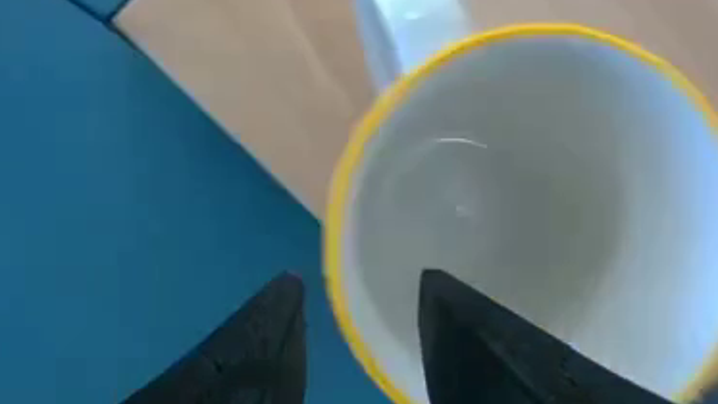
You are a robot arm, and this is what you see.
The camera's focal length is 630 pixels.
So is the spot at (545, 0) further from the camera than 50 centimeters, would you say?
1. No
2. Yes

1

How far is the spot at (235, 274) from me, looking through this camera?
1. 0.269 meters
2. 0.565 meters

1

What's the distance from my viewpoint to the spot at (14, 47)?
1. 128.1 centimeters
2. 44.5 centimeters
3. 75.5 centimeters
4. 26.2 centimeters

4

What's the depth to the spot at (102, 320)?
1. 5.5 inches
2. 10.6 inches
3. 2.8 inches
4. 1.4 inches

2

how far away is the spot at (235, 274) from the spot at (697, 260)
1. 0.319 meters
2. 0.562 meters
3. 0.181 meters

3

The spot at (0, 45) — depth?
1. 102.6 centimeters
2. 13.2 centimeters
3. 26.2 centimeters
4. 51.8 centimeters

3

